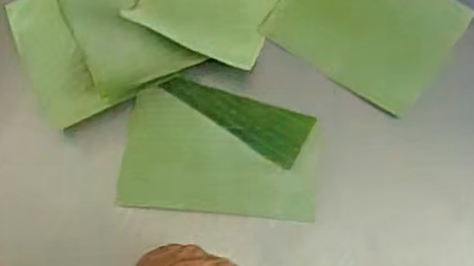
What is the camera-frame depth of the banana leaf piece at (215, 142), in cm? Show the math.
Opposite edges: (123, 150), (314, 150)
Actual size across the view: about 17.8 cm
Size in the image = 314 - 123 = 191 px
Focal length: about 660 px
Distance = focal length * actual size / size in the image = 660 * 17.8 / 191 = 61.5 cm
